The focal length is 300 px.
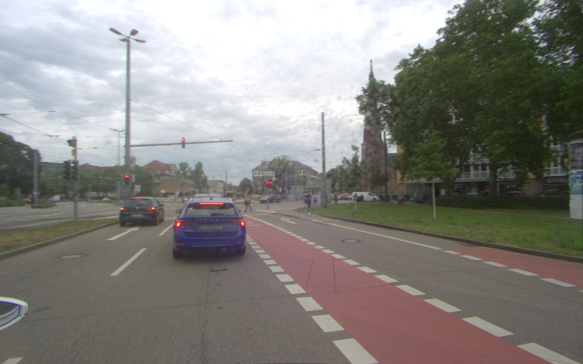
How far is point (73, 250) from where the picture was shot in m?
8.18

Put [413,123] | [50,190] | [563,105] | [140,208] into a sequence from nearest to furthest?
[140,208] → [563,105] → [413,123] → [50,190]

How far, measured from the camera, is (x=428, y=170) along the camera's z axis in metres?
16.6

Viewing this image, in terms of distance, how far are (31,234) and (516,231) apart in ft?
60.8

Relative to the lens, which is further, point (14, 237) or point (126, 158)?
point (126, 158)

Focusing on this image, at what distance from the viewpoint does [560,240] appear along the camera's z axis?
945 centimetres

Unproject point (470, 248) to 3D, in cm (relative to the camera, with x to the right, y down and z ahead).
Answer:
(527, 173, 879)

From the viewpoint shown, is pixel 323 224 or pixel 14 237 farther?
pixel 323 224

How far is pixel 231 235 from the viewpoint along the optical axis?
6.78m

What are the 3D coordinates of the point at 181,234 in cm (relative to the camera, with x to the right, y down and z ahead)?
(-241, 99, 650)

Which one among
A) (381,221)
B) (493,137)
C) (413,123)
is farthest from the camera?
(413,123)

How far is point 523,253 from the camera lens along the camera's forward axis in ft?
26.5

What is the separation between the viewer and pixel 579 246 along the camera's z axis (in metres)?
7.92

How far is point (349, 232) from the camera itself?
497 inches

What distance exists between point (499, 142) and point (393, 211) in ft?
31.1

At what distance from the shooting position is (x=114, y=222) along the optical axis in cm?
1600

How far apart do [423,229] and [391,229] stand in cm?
147

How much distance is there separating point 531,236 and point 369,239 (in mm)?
5625

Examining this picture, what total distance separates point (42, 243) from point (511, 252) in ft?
44.2

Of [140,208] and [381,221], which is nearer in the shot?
[140,208]

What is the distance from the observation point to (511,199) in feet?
91.8

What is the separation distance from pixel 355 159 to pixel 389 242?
1661 cm

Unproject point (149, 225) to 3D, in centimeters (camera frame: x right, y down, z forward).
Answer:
(-718, 184, 1508)
